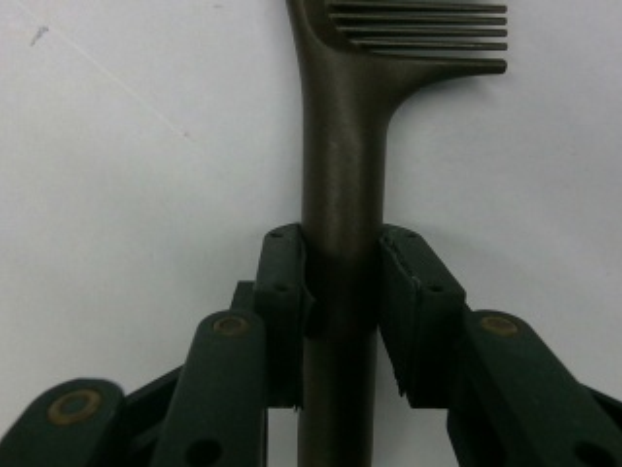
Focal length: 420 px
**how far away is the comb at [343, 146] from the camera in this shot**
3.1 inches

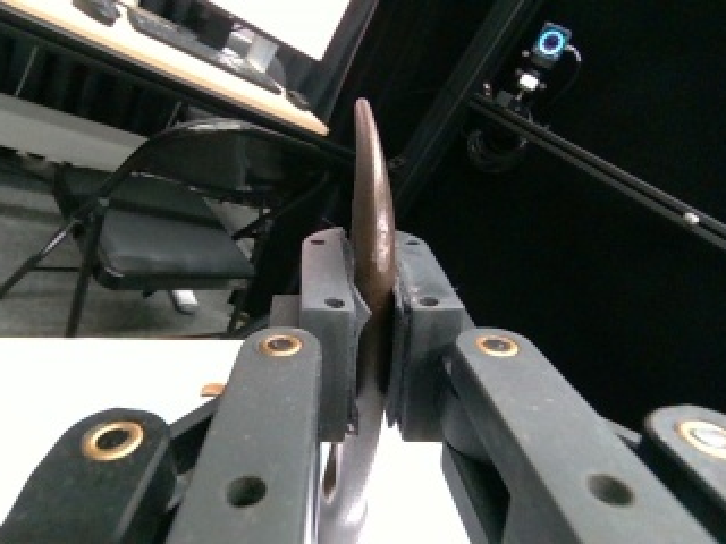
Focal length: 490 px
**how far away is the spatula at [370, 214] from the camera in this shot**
3.6 inches

